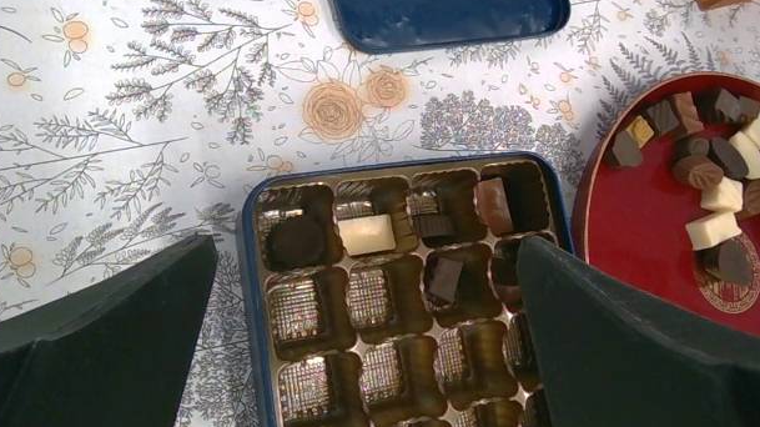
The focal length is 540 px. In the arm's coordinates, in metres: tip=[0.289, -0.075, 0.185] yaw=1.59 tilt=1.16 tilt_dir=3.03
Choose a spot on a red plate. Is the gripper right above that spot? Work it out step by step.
Red plate: at (634, 207)
Where the gripper would land: (285, 282)
Gap right in the picture ~ 0.258 m
Gap up in the picture ~ 0.063 m
Picture right, in the arm's axes = (cos(yaw), sin(yaw)) = (cos(1.59), sin(1.59)) = (-0.019, 1.000)
Picture up, in the arm's axes = (-sin(yaw), cos(yaw)) = (-1.000, -0.019)
Move = gap right * picture right + gap up * picture up = 0.258 * (-0.019, 1.000) + 0.063 * (-1.000, -0.019) = (-0.068, 0.257) m
Target = tip + move = (0.289, -0.075) + (-0.068, 0.257) = (0.221, 0.182) m
Distance to move = sqrt((-0.068)**2 + 0.257**2) = 0.266 m
Lined up (within 0.02 m)? 0.266 >= 0.02, so no
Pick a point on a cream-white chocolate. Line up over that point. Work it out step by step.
Cream-white chocolate: at (715, 227)
Where the gripper would land: (285, 282)
Gap right in the picture ~ 0.318 m
Gap up in the picture ~ 0.049 m
Picture right, in the arm's axes = (cos(yaw), sin(yaw)) = (cos(1.59), sin(1.59)) = (-0.019, 1.000)
Picture up, in the arm's axes = (-sin(yaw), cos(yaw)) = (-1.000, -0.019)
Move = gap right * picture right + gap up * picture up = 0.318 * (-0.019, 1.000) + 0.049 * (-1.000, -0.019) = (-0.055, 0.317) m
Target = tip + move = (0.289, -0.075) + (-0.055, 0.317) = (0.234, 0.242) m
Distance to move = sqrt((-0.055)**2 + 0.317**2) = 0.322 m
Already lined up (within 0.02 m)? 0.322 >= 0.02, so no
